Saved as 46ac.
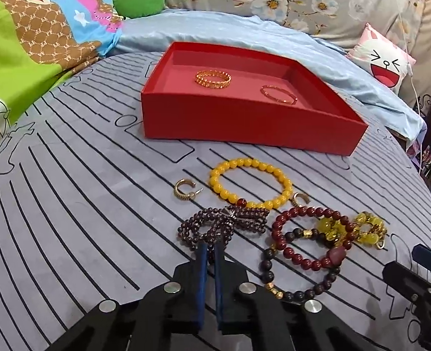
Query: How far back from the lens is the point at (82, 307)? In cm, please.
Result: ~9.0 cm
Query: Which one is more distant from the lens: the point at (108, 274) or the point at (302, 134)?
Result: the point at (302, 134)
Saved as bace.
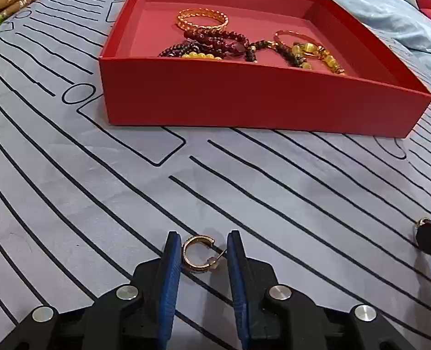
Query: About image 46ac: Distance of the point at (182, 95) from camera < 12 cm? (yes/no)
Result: no
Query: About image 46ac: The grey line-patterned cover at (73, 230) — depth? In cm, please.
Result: ~12.3 cm
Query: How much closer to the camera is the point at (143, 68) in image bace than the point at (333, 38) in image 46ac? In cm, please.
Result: 83.7 cm
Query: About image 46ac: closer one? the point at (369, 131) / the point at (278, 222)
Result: the point at (278, 222)
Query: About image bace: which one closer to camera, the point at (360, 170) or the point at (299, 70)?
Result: the point at (299, 70)
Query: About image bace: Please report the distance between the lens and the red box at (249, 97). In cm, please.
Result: ~15.9 cm
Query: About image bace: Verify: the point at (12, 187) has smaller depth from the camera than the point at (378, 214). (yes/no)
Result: yes
